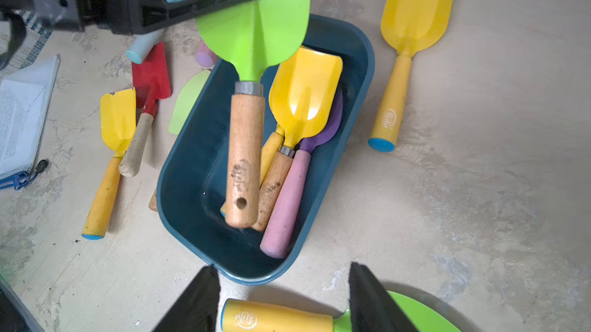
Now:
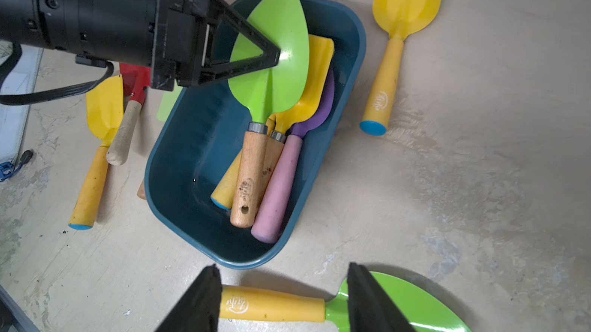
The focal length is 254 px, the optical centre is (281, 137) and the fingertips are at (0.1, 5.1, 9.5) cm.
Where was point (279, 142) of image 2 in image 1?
[288, 157]
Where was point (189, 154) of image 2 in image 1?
[199, 166]
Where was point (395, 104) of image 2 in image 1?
[403, 121]
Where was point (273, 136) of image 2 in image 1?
[282, 151]
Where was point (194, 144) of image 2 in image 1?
[204, 156]
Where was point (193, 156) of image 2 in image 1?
[203, 169]
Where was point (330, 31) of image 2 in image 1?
[339, 48]
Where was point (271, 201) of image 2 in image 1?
[280, 216]
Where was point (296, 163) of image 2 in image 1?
[304, 178]
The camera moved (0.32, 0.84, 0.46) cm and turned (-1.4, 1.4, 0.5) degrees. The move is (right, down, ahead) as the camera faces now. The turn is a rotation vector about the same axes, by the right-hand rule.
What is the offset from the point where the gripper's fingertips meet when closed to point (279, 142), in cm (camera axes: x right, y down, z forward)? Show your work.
In image 1: (288, 157)
Lens distortion: small
Without the rotation = (288, 157) rotated by (1.4, -1.4, -0.5) degrees = (282, 151)
Disparity in y = 151 - 142 = 9 px, too small to triangulate
Depth ~ 27.1 cm
Right of the camera = (x - centre x) * depth / focal length = (279 - 281) * 27.1 / 254 = -0.2 cm
Down from the camera = (y - centre y) * depth / focal length = (142 - 137) * 27.1 / 254 = 0.5 cm
Offset = (right, down, depth) - fingertips = (-0.2, 0.5, 27.1) - (0.1, 5.1, 9.5) = (-0.3, -4.6, 17.6) cm
Between the fingers? no
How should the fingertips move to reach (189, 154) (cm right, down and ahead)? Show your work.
In image 1: (199, 166)
Lens distortion: small
Without the rotation = (199, 166) rotated by (1.4, -1.4, -0.5) degrees = (193, 161)
Disparity in y = 161 - 154 = 7 px, too small to triangulate
Depth ~ 29.8 cm
Right of the camera ~ -10.8 cm
Down from the camera ~ 1.8 cm
Offset = (right, down, depth) - fingertips = (-10.8, 1.8, 29.8) - (0.1, 5.1, 9.5) = (-10.9, -3.3, 20.3) cm
Between the fingers? no
